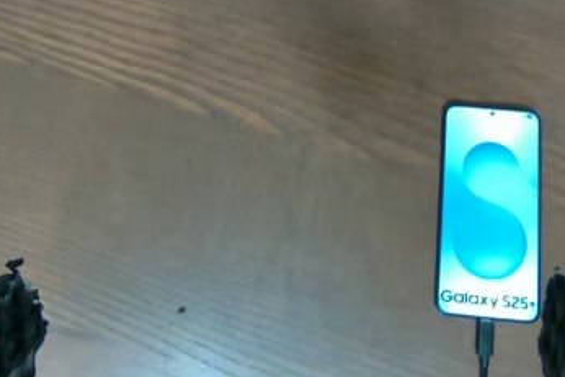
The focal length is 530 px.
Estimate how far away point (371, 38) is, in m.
0.435
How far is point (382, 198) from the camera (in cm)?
40.7
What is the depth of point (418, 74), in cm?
42.8
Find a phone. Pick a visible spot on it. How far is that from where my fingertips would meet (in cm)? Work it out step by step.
Where the fingertips would meet: pixel (290, 313), depth ≈ 9.5 cm
Phone: pixel (490, 209), depth ≈ 39.6 cm
Forward = object depth − fingertip depth = 39.6 − 9.5 = 30.1 cm
Right of the fingertips ≈ 14.6 cm
Down from the fingertips ≈ 2.9 cm
Distance = √(forward² + right² + down²) = √(30.1² + 14.6² + 2.9²) = 33.6 cm
